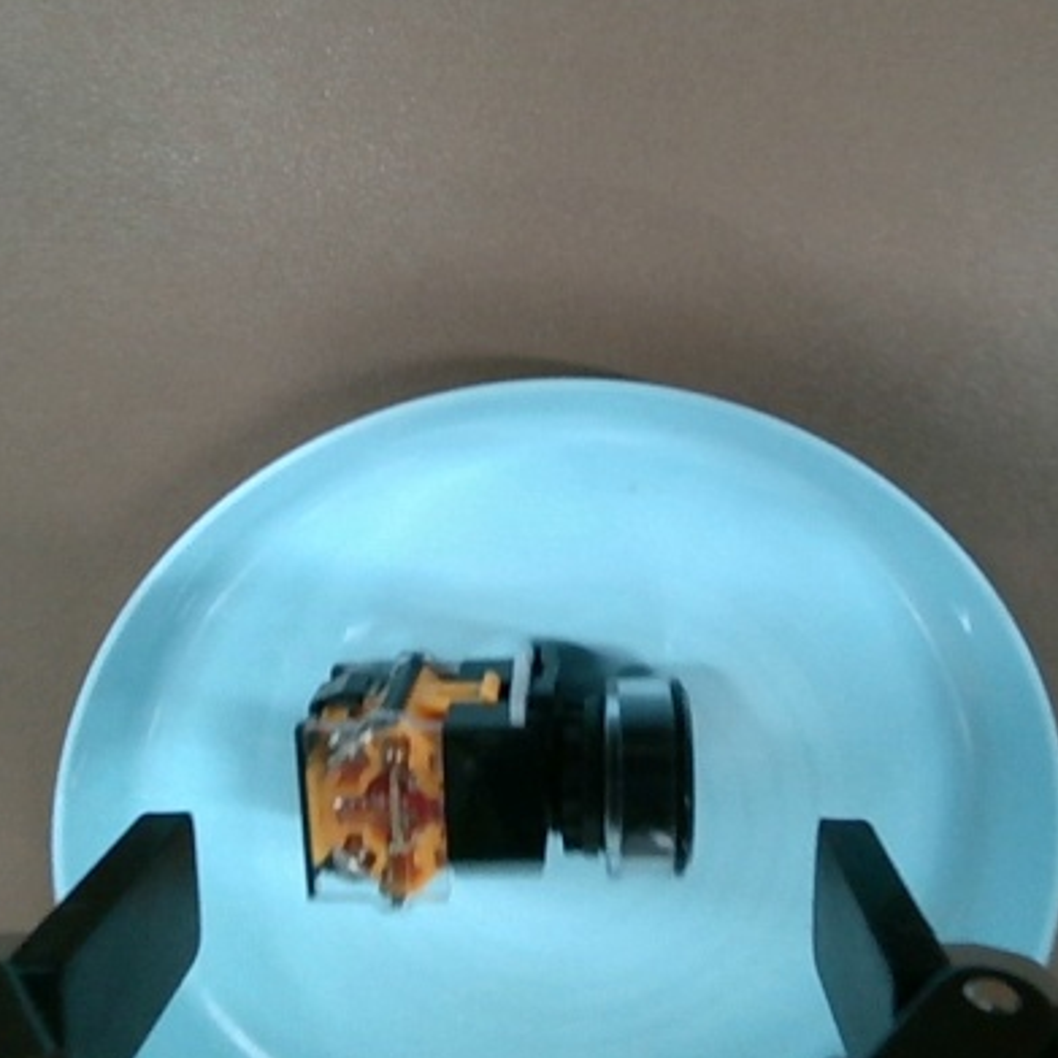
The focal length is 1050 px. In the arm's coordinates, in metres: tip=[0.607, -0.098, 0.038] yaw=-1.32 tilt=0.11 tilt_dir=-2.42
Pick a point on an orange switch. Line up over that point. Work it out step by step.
Orange switch: pixel (496, 767)
Going straight down, the gripper lands at: (506, 833)
Offset right in the image: about -0.002 m
Offset up in the image: about 0.013 m
Image right, in the arm's axes = (cos(yaw), sin(yaw)) = (cos(-1.32), sin(-1.32)) = (0.248, -0.969)
Image up, in the arm's axes = (-sin(yaw), cos(yaw)) = (0.969, 0.248)
Move = offset right * image right + offset up * image up = -0.002 * (0.248, -0.969) + 0.013 * (0.969, 0.248) = (0.012, 0.005) m
Goal = tip + move = (0.607, -0.098) + (0.012, 0.005) = (0.619, -0.093) m
Distance to move = sqrt(0.012^2 + 0.005^2) = 0.013 m
Lined up before moving (within 0.02 m)? 0.013 < 0.02, so yes
